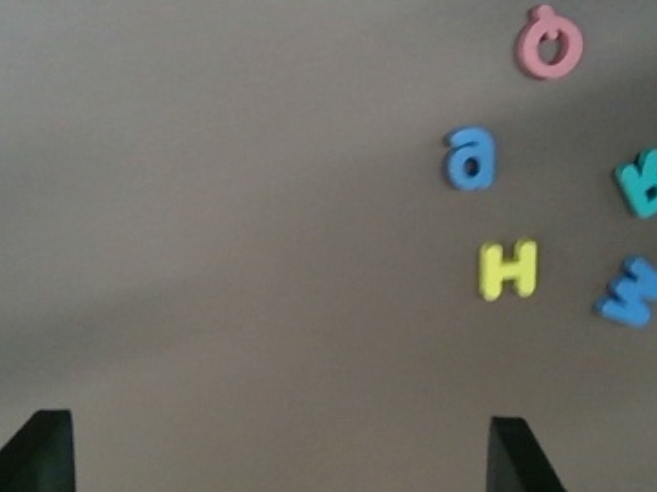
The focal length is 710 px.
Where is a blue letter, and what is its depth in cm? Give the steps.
Position in the image: (469, 167)
Edges: (470, 127), (470, 189)
Span in the image = 189 − 127 = 62 px
True span ≈ 3.3 cm
Depth = focal length × true span ÷ span in the image = 710 × 3.3 ÷ 62 = 37.8 cm
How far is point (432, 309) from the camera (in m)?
0.402
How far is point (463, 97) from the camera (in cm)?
37.5
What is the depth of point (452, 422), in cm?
42.3
